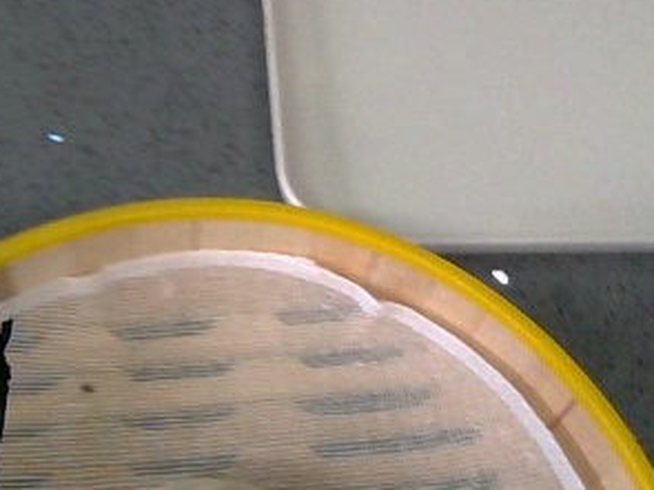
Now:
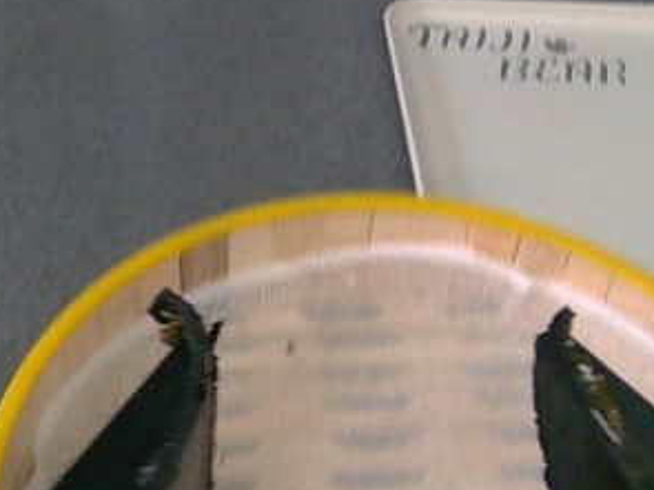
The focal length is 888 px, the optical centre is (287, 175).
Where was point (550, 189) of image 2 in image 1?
[432, 108]
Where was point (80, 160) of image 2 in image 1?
out of view
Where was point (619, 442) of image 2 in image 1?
on the gripper
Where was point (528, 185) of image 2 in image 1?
[407, 102]
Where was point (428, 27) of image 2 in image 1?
out of view
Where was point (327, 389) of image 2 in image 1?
[133, 449]
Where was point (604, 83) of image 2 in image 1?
out of view
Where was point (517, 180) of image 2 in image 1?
[394, 96]
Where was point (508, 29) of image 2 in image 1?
out of view
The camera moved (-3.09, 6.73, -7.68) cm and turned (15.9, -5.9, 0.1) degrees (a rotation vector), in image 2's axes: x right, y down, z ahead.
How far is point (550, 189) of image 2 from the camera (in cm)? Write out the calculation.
Match in image 1: (432, 108)
Lens distortion: small
With the camera's turn undone = (432, 108) rotated by (-15.9, 5.9, -0.1) degrees = (532, 358)
Parallax in y = 358 - 189 = 169 px
Pixels from centre = 358 - 175 = 183 px
Depth = (focal length * move down - pixels from centre * move ahead) / parallax = (888 * 6.73 - 183 * (-7.68)) / 169 = (5976.24 - (-1405.44)) / 169 = 7381.68 / 169 = 43.7 cm
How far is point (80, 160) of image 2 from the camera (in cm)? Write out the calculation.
Match in image 1: out of view, so can't triangulate
Estimated depth ~ 44.2 cm
